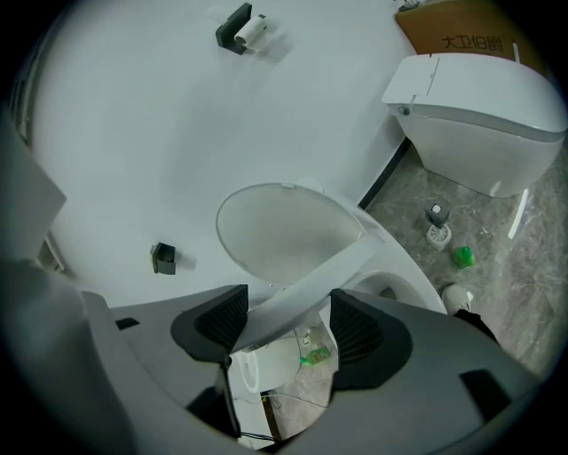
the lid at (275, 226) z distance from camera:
358 mm
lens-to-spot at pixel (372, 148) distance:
606 mm
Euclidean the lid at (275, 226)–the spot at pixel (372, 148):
701 mm
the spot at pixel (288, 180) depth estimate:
616 mm
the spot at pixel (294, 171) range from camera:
598 mm
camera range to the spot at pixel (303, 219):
351 mm
